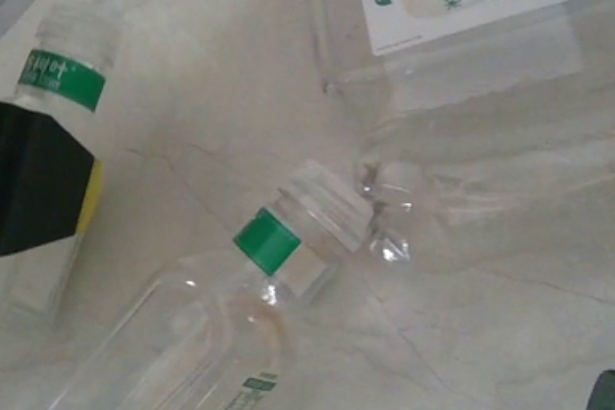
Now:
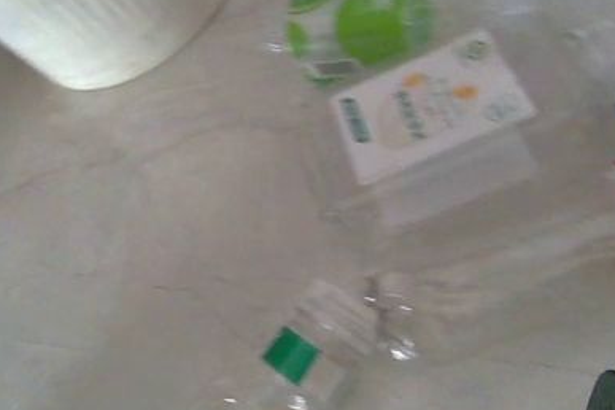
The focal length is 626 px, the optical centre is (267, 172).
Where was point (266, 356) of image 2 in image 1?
[240, 239]
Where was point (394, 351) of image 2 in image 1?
[385, 251]
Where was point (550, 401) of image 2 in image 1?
[552, 326]
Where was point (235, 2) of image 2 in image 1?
out of view
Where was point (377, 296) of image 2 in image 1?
[375, 187]
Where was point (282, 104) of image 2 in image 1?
out of view
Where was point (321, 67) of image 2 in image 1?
out of view
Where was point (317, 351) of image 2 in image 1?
[297, 241]
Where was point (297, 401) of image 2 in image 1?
[269, 291]
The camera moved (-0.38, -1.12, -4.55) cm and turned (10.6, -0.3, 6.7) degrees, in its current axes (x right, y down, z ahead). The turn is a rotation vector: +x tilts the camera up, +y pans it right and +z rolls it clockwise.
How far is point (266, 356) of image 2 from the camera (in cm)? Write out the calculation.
In image 1: (240, 239)
Lens distortion: small
Without the rotation = (240, 239) rotated by (-10.6, 0.3, -6.7) degrees = (258, 362)
Shift in x = 258 - 266 = -8 px, too small to triangulate
Estimated depth: about 28.6 cm
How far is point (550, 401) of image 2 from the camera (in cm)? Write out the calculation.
In image 1: (552, 326)
Lens distortion: small
Without the rotation = (552, 326) rotated by (-10.6, 0.3, -6.7) degrees = (598, 419)
Shift in x = 598 - 550 = 48 px
Pixels from centre = 598 - 267 = 331 px
Depth = (focal length * move right - pixels from centre * move ahead) / shift = (626 * (-0.38) - 331 * (-4.55)) / 48 = (-237.88 - (-1506.05)) / 48 = 1268.17 / 48 = 26.4 cm
